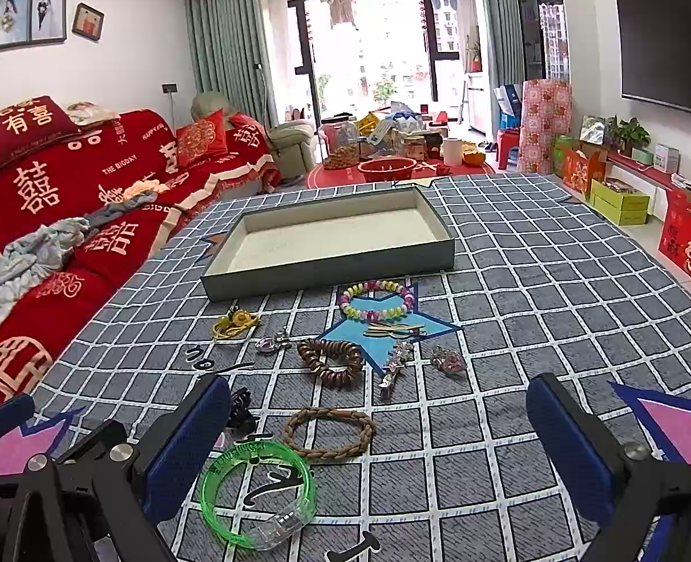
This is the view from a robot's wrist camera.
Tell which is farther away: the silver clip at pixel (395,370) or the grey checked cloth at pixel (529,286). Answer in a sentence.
Seen from the camera, of the silver clip at pixel (395,370) and the grey checked cloth at pixel (529,286) the further one is the grey checked cloth.

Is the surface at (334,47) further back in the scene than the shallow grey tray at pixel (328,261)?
yes

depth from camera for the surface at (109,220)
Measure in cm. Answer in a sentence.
The surface at (109,220) lies at roughly 120.6 cm from the camera.

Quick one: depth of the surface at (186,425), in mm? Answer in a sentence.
In this image, the depth of the surface at (186,425) is roughly 80 mm.

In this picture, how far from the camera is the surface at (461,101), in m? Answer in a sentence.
The range from the camera to the surface at (461,101) is 4.241 m.

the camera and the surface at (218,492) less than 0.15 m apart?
no

